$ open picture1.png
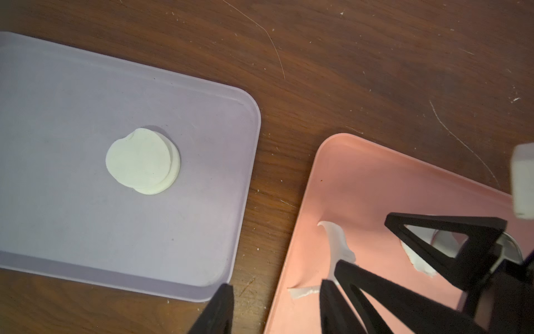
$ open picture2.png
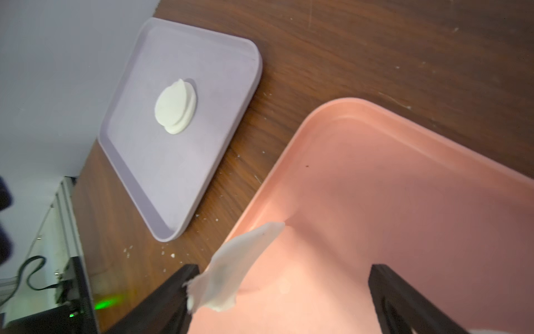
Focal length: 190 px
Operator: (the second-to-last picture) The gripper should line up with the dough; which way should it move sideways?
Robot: left
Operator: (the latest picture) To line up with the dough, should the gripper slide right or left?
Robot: left
